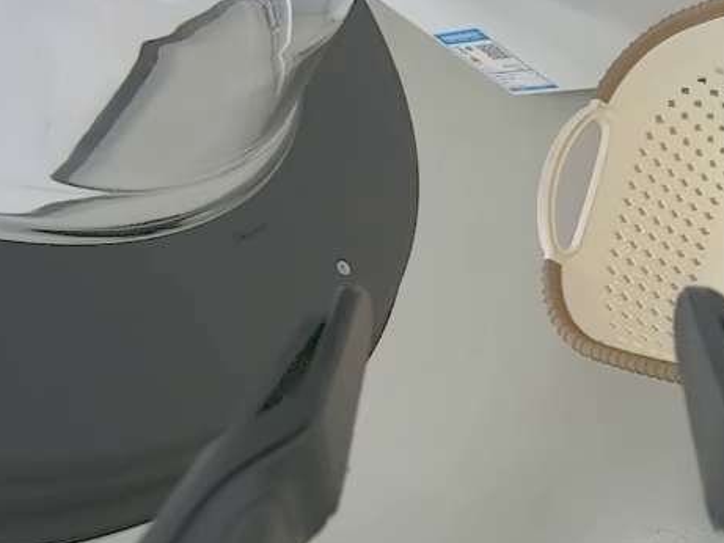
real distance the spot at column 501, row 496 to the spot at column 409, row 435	13 centimetres
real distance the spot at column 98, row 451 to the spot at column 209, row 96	11 centimetres
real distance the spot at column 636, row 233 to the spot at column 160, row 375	33 centimetres
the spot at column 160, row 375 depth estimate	27 centimetres
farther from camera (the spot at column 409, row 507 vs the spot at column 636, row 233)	the spot at column 409, row 507
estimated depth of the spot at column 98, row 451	25 centimetres
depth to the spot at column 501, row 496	61 centimetres
